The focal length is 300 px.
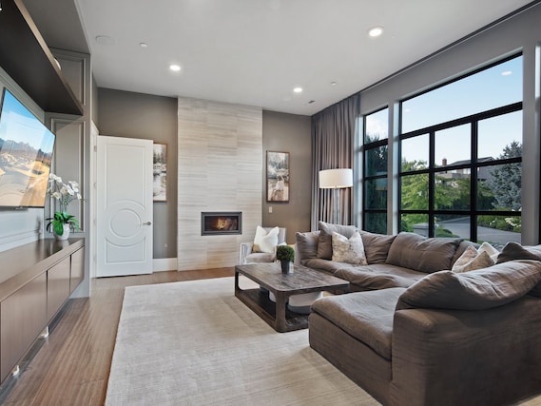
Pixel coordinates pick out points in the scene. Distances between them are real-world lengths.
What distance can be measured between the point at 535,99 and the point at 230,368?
3.66 meters

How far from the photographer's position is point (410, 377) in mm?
1472

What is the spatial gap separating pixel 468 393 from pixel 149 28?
403 centimetres

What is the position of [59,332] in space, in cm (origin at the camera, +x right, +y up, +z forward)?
(-185, -113, 261)

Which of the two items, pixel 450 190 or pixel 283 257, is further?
pixel 450 190

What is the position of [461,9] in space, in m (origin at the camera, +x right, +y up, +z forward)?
(1.85, 1.88, 3.00)

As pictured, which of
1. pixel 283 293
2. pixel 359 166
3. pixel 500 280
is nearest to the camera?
pixel 500 280

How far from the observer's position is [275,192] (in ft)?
20.5

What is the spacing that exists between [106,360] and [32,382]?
16.4 inches

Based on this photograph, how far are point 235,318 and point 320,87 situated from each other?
12.7 ft

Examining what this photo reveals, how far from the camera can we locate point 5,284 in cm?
144

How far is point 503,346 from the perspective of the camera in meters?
1.60

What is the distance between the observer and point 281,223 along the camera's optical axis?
250 inches

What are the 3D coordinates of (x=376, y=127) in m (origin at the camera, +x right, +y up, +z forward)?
(1.78, 1.26, 5.14)

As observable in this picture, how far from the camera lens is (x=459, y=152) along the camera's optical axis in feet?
12.8

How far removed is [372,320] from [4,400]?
7.12 ft

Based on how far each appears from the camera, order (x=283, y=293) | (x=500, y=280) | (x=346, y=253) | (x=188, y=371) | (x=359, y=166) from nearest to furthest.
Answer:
(x=500, y=280), (x=188, y=371), (x=283, y=293), (x=346, y=253), (x=359, y=166)

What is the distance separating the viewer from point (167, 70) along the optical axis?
14.1 ft

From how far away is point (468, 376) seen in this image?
4.95ft

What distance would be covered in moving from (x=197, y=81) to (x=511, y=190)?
14.1 ft

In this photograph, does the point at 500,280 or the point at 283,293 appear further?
the point at 283,293

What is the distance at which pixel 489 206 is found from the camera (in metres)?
3.55

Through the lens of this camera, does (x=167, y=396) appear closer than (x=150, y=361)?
Yes
